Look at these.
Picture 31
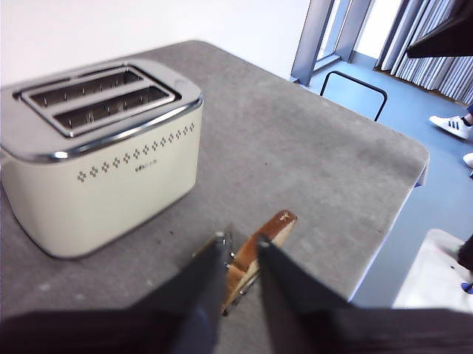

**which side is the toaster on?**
left

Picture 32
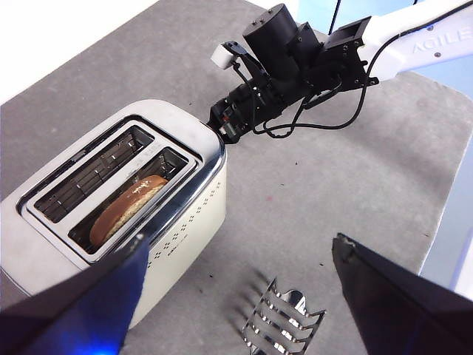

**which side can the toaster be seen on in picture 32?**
left

